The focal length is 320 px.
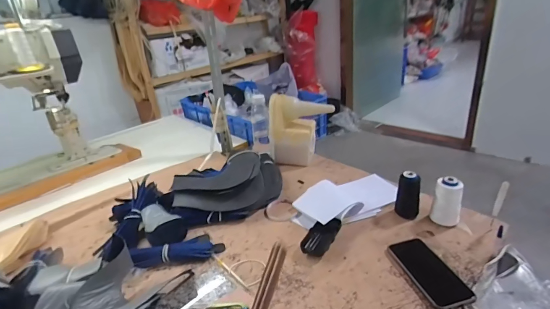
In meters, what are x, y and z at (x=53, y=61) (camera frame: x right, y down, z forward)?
(-0.634, -0.267, 0.924)

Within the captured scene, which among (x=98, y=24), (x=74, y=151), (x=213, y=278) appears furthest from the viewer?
(x=98, y=24)

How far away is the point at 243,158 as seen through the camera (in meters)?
0.856

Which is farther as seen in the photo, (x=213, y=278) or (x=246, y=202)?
(x=246, y=202)

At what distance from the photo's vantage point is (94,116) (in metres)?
2.310

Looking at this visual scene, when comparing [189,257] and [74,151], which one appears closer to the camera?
[189,257]

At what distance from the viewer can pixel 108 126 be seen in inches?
93.65

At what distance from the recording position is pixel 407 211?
0.723 metres

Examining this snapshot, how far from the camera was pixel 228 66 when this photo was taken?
2627 mm

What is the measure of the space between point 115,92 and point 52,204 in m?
1.634

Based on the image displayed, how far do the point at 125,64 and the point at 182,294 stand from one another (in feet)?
6.411

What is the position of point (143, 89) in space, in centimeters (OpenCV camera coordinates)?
(-89.3, -44.0, 218.5)

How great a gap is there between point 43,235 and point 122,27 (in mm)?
1613

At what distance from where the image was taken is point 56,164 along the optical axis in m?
1.019

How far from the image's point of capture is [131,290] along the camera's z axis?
1.960ft

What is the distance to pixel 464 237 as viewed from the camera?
657 millimetres

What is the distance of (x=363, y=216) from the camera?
0.734 m

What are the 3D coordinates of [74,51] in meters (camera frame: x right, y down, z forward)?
(-0.597, -0.307, 0.956)

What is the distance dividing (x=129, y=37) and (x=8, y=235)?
159.7cm

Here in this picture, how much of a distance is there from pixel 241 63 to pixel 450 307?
2620 millimetres

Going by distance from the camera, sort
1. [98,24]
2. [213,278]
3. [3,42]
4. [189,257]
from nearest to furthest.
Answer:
1. [213,278]
2. [189,257]
3. [3,42]
4. [98,24]

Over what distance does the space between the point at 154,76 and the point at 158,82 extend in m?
0.046

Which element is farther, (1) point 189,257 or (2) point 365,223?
(2) point 365,223
